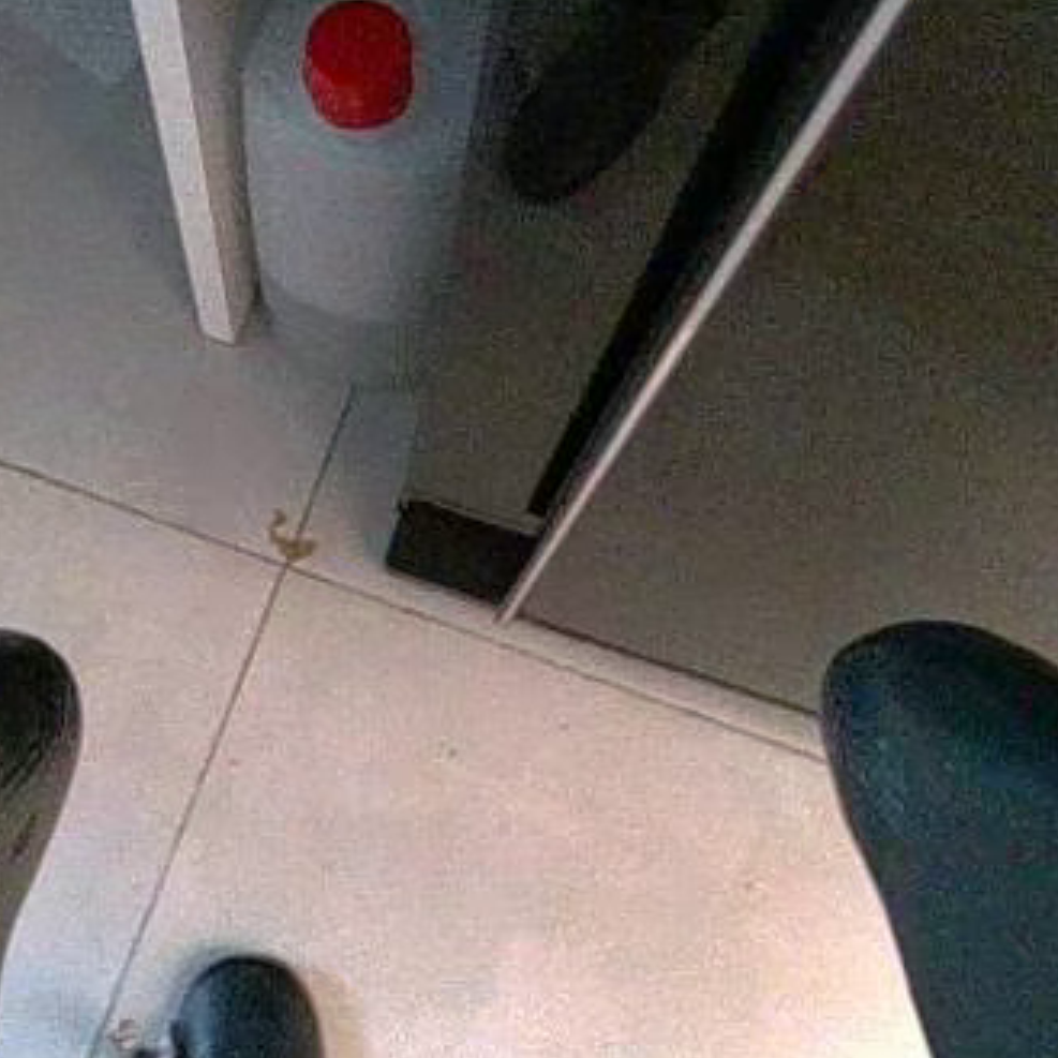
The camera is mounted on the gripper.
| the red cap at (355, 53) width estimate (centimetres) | 4 |
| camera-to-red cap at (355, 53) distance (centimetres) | 47 |
